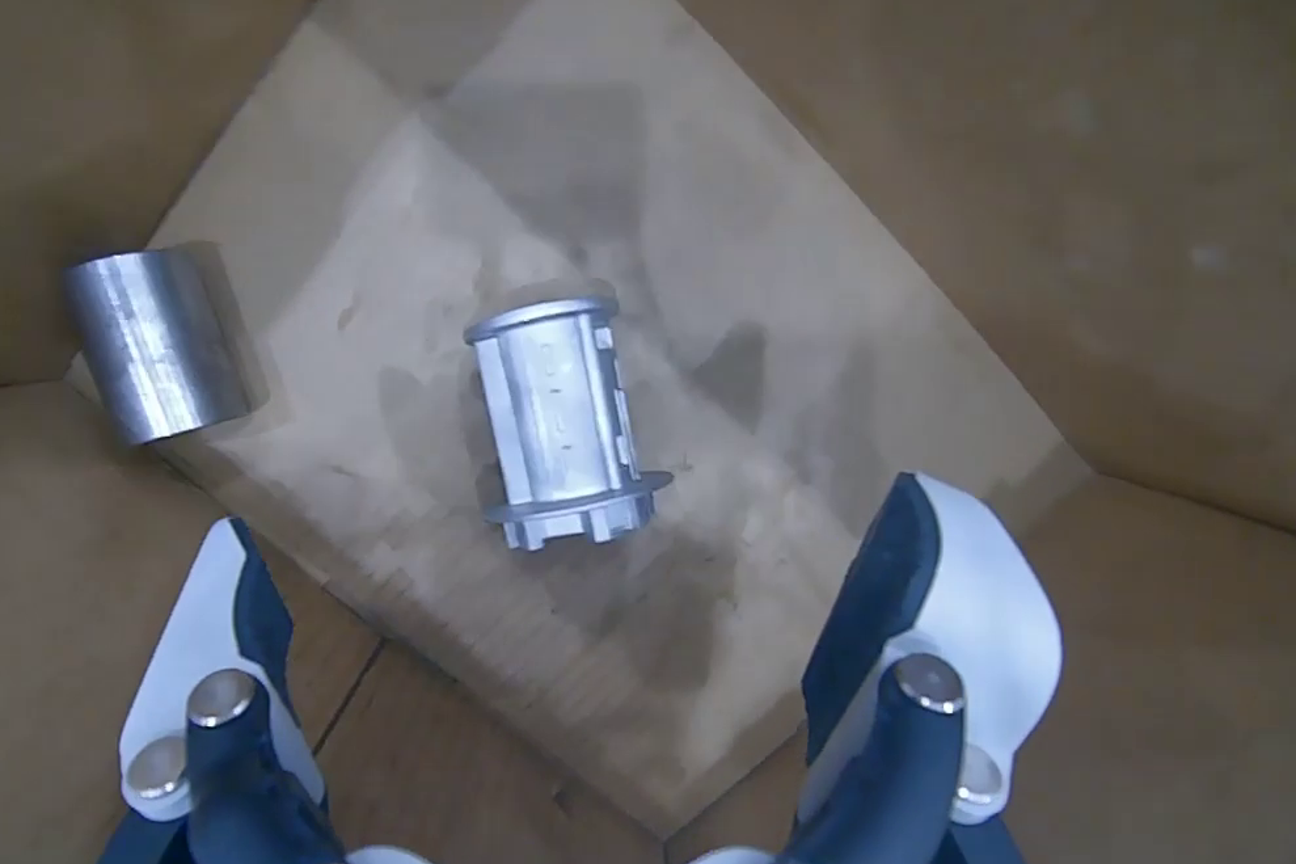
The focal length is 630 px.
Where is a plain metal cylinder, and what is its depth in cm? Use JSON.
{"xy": [156, 348], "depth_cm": 18.1}
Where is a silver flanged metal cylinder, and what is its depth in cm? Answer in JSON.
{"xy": [552, 386], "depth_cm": 17.1}
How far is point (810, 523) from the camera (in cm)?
22.5
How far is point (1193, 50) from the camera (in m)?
0.080
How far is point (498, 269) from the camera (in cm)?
20.6
